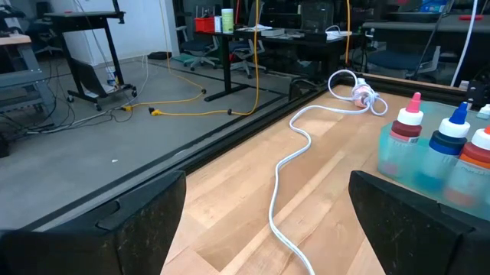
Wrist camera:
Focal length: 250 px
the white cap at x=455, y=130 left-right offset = Right 0.238 m
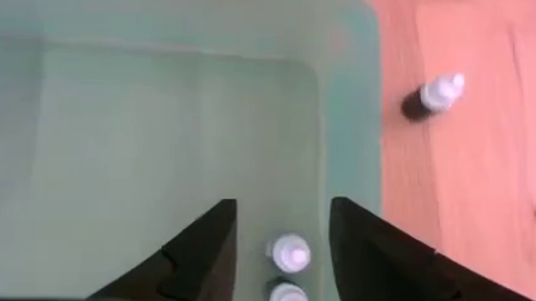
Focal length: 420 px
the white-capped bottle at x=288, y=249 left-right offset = Right 0.011 m
